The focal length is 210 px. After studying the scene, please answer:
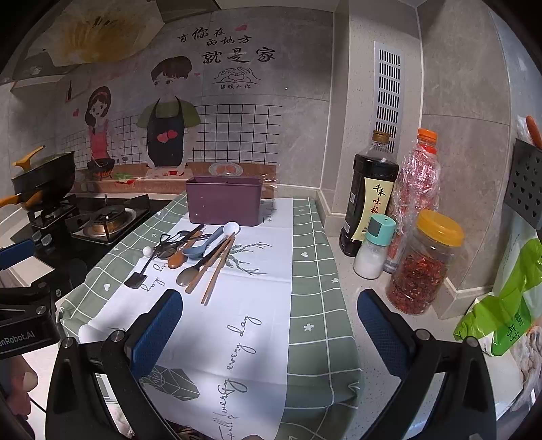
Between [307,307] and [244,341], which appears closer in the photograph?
[244,341]

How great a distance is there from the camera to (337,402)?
5.96 inches

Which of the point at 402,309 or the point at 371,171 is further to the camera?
the point at 371,171

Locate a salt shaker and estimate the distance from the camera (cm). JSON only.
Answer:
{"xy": [374, 246], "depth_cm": 34.0}

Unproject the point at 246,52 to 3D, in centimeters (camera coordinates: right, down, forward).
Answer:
(-7.4, -54.8, 46.5)

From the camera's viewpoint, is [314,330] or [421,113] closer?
[314,330]

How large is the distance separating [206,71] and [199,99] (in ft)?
0.322

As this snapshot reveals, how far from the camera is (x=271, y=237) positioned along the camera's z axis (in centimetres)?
48.4

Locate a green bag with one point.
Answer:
(504, 304)

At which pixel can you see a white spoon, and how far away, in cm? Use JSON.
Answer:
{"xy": [231, 227], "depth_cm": 49.3}

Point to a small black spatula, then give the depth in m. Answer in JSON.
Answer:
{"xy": [137, 276], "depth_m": 0.321}

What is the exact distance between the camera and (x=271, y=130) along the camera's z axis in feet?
1.935

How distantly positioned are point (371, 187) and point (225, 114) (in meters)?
0.488

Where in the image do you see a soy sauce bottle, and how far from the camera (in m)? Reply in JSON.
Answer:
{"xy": [369, 196], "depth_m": 0.363}

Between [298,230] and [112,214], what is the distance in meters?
0.518

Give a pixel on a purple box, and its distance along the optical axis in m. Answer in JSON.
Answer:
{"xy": [224, 200], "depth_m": 0.486}

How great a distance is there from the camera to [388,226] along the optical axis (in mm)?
315

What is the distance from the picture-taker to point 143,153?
64.5 cm

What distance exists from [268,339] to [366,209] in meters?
0.294

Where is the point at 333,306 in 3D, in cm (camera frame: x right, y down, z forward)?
(9.1, 11.1, 28.0)

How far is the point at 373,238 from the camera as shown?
0.336 m

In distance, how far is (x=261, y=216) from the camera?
57.9 cm

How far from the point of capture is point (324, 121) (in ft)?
1.843
